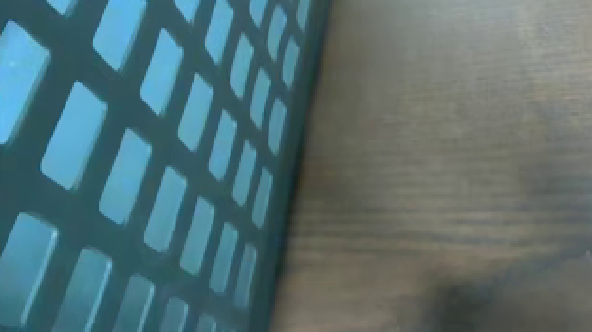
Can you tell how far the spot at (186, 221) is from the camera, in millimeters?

215mm.

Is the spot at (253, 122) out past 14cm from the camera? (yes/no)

Yes.

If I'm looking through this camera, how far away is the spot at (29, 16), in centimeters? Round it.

15cm.

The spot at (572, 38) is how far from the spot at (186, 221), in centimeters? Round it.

22cm.

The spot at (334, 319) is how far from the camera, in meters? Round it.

0.29m.

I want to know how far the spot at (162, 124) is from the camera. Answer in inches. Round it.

8in.

